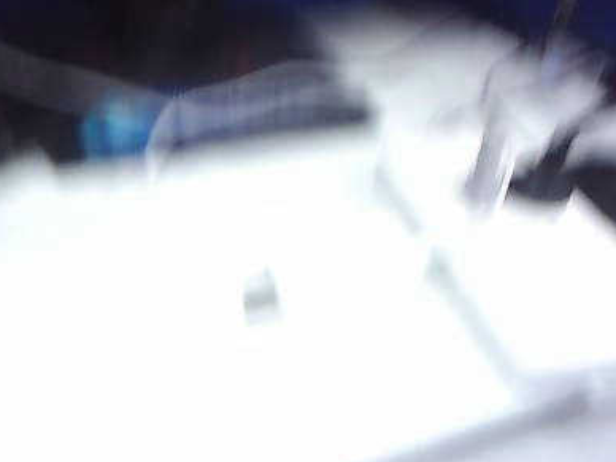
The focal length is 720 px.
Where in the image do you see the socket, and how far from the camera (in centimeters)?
[261,296], 35.6 centimeters

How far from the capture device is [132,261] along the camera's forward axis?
36.3 cm

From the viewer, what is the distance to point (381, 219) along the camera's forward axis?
420 millimetres

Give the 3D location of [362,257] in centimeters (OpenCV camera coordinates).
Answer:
(2.9, 1.5, 39.0)

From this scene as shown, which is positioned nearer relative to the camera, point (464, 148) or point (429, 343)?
point (429, 343)

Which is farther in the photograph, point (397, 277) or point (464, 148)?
point (464, 148)

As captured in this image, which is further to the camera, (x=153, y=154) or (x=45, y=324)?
(x=153, y=154)

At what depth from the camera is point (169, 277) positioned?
1.172 feet

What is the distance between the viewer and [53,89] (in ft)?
1.508

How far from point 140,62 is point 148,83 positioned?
1.04 inches

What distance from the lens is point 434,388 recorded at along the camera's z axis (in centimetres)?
32.6

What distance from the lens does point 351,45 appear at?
24.18 inches

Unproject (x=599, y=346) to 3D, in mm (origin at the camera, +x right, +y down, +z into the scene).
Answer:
(124, 50, 321)

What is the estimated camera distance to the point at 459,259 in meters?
0.366

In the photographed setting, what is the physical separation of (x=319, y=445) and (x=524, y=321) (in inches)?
4.30

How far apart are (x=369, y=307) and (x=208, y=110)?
0.195 meters

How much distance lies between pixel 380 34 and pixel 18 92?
0.325 metres

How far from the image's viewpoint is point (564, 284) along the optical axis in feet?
1.151
